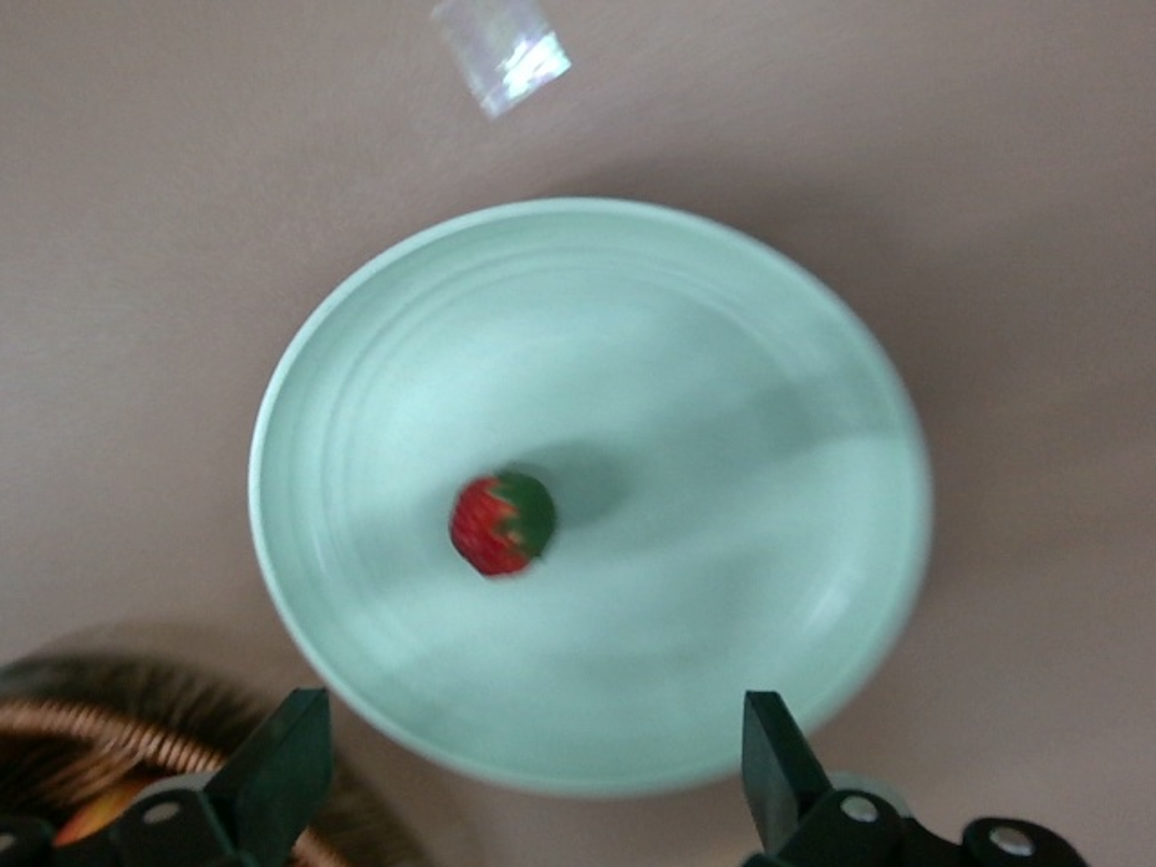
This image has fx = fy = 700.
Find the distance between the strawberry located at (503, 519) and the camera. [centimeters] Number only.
20.3
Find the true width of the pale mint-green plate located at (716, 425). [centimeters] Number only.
19.6
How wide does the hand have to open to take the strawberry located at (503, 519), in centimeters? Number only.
3.1
